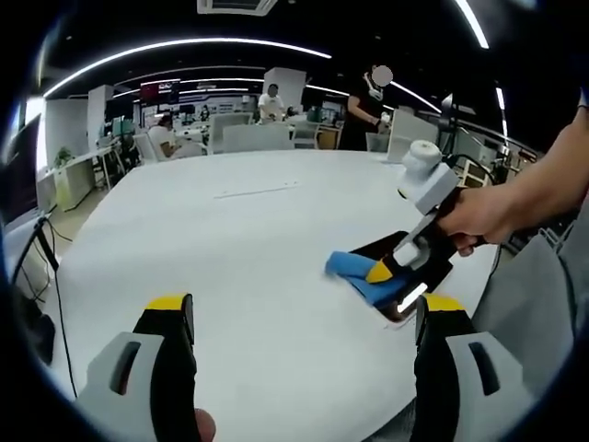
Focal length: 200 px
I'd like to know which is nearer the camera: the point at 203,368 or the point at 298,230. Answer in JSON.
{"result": "point at 203,368"}
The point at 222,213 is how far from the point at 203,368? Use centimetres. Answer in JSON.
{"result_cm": 37.1}
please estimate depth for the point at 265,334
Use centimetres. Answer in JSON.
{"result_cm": 20.6}
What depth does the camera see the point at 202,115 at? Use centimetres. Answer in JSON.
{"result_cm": 449.1}
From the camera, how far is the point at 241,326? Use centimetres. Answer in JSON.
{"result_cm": 21.2}
